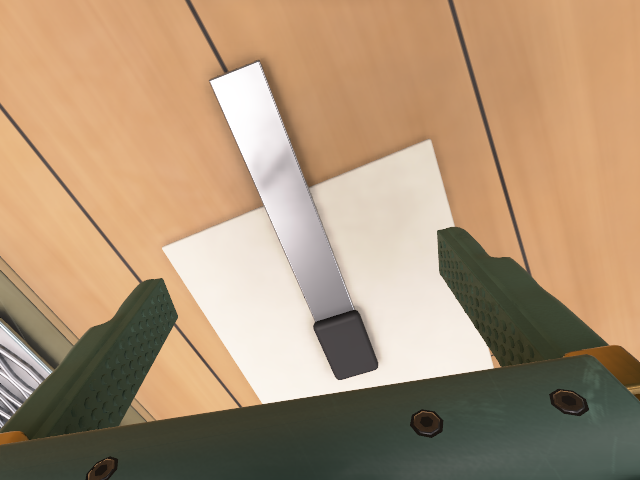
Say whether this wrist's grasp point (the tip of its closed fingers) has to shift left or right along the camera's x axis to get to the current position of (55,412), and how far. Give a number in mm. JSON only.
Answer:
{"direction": "left", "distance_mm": 57}

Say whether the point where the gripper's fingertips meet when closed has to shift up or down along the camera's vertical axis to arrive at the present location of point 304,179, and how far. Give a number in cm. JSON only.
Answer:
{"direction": "up", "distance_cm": 5.0}

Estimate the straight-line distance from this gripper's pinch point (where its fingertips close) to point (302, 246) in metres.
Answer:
0.085

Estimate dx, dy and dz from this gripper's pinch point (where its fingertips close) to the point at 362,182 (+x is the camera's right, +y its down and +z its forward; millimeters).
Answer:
(33, -49, 72)

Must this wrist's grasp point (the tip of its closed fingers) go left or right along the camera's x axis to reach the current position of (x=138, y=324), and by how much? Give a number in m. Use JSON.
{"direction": "left", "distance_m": 0.055}

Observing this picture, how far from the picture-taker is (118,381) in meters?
0.111

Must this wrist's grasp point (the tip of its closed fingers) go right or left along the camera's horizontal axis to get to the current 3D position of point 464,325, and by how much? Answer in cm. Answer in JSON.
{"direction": "right", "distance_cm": 11.2}

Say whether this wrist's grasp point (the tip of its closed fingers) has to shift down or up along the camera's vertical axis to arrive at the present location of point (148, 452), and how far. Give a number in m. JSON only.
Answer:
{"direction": "down", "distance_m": 0.020}

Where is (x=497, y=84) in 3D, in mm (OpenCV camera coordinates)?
(99, -87, 206)

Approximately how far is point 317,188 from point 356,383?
0.523ft

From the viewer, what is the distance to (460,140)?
21.8 centimetres

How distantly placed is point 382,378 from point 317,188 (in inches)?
6.30

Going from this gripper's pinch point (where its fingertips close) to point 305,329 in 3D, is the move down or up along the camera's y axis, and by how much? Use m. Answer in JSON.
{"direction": "down", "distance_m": 0.050}

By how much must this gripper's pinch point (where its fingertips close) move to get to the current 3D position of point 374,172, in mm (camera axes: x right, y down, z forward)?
(40, -55, 69)

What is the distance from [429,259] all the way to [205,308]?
0.513ft

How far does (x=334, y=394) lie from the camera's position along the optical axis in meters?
0.063

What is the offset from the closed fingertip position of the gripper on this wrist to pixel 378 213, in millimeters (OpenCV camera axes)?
(44, -31, 80)

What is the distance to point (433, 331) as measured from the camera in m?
0.270

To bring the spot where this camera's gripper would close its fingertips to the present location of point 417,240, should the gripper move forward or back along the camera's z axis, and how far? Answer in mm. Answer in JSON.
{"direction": "forward", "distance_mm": 88}

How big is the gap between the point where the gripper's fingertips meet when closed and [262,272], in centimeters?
10.0
